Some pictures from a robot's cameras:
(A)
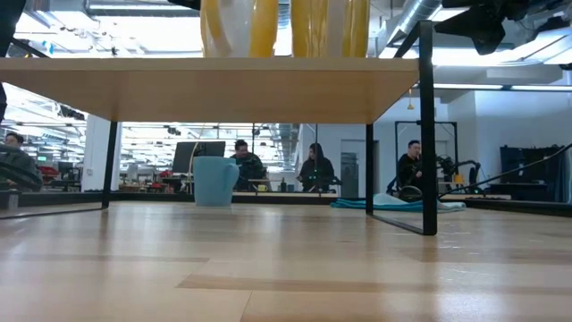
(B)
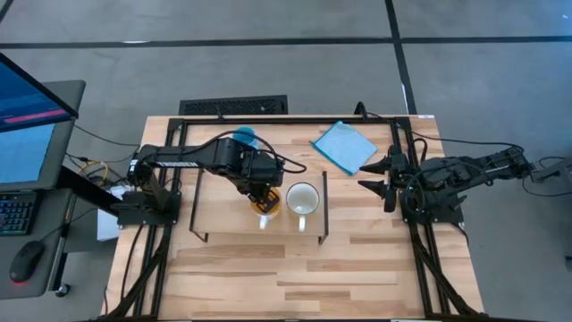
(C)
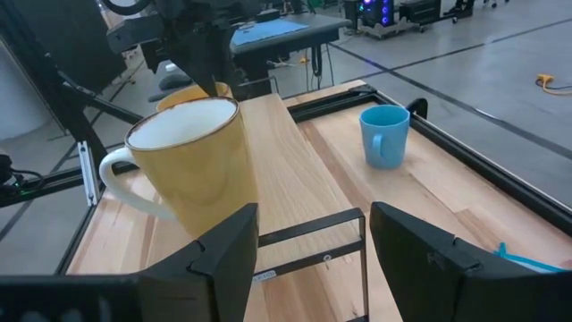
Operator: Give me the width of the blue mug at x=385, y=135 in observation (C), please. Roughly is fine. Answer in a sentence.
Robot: The true width of the blue mug at x=385, y=135 in observation (C) is 76 millimetres.
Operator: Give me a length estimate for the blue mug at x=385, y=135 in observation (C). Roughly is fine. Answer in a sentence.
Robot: In the real world, the longest dimension of the blue mug at x=385, y=135 in observation (C) is about 123 millimetres.
